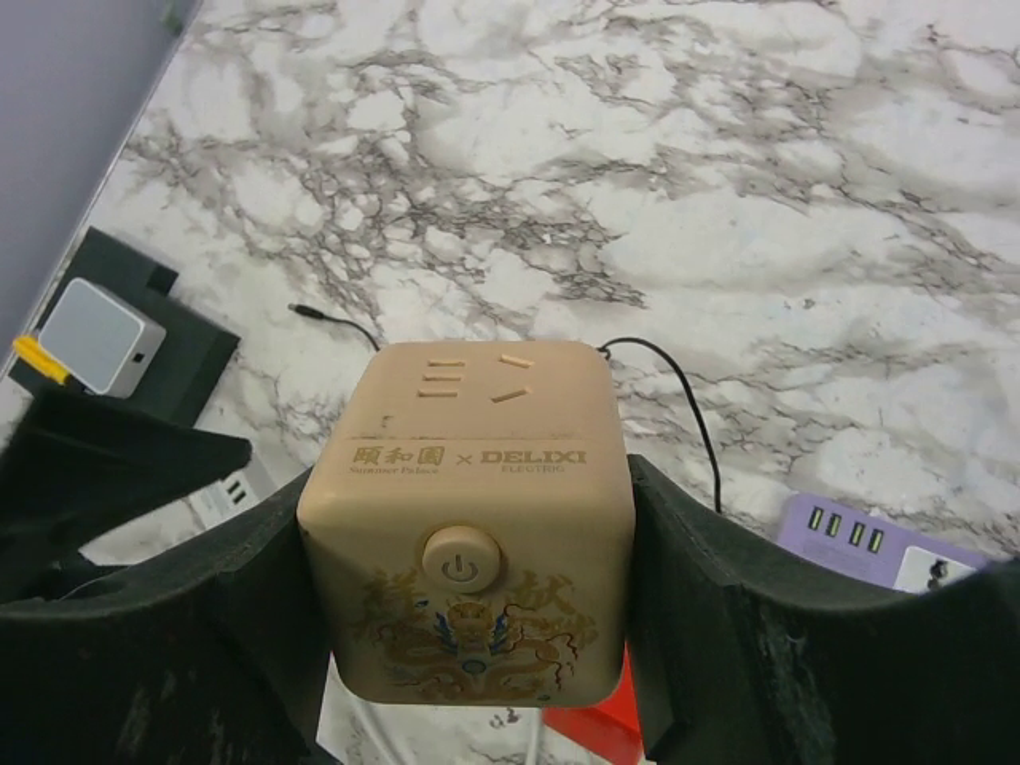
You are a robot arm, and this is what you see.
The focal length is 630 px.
If this photo were placed immediately to the left of another photo, would the white power strip at pixel x=246, y=486 be closer to the join than to this photo's outer edge?
Answer: no
Someone behind the camera is looking at the purple power strip at pixel x=837, y=537. Which way should they turn their head to see the beige cube adapter, right or left?
Answer: left
Which way should the purple power strip at pixel x=837, y=537 be pushed to move it toward the nearest side edge of the photo, left or right?
Answer: right
Would it be a mistake to describe the beige cube adapter as being to the right of the white power strip at pixel x=246, y=486 in this photo?
Answer: no
If a cord tied at the lens exactly reached the white power strip at pixel x=246, y=486, would it be too short for the beige cube adapter?
Answer: no
